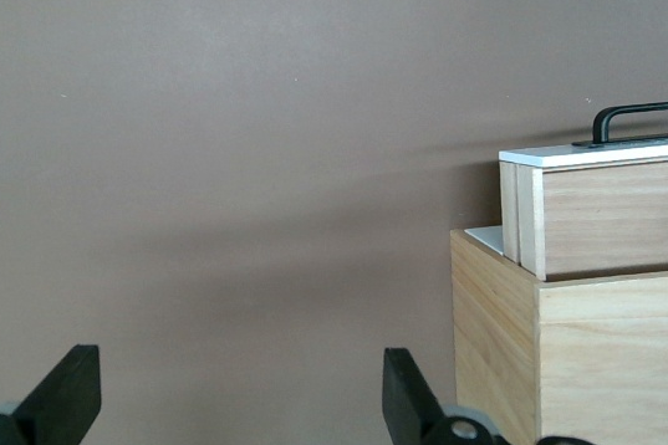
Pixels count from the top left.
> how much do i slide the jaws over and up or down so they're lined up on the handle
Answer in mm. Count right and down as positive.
(+309, -89)
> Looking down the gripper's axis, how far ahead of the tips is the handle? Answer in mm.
279
